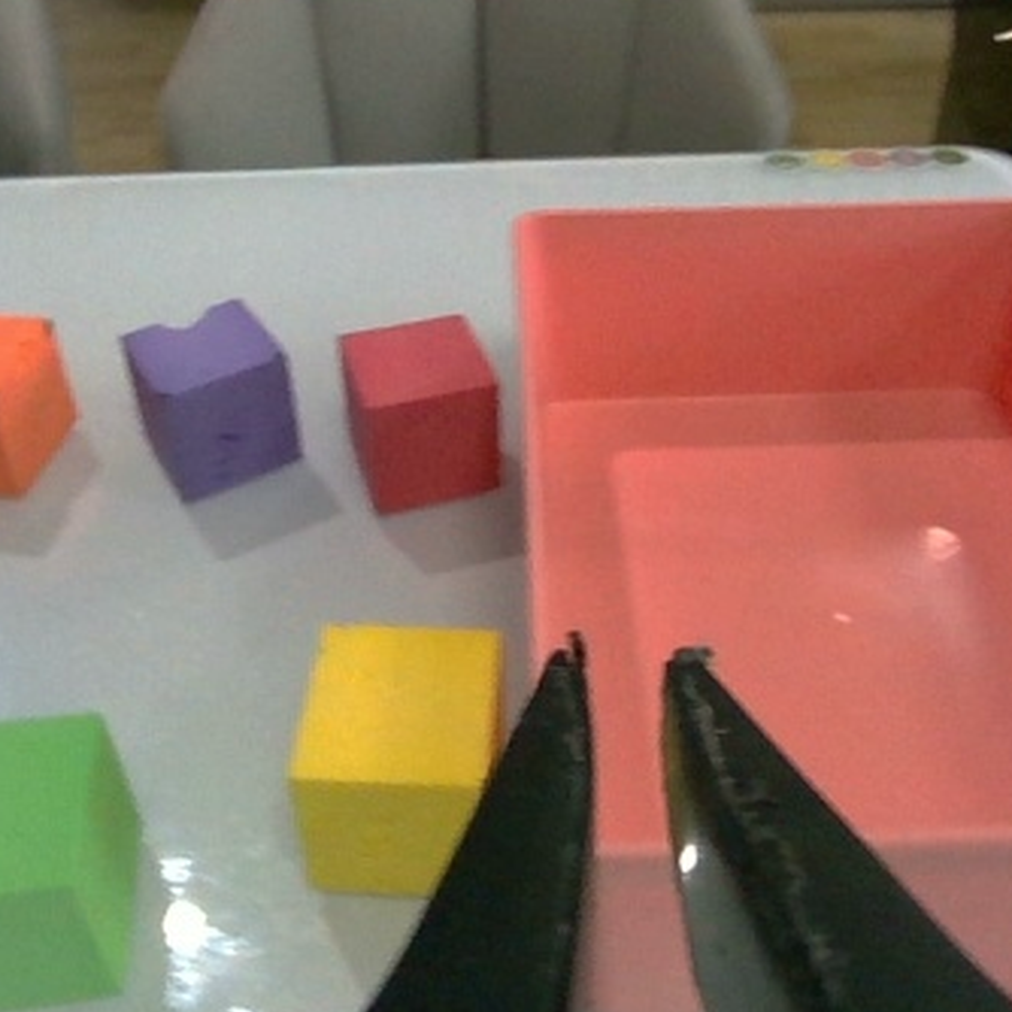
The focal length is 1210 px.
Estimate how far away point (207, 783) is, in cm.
43.4
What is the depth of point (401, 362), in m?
0.535
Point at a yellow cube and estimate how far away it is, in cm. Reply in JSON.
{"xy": [401, 749], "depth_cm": 36.4}
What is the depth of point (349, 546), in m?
0.531
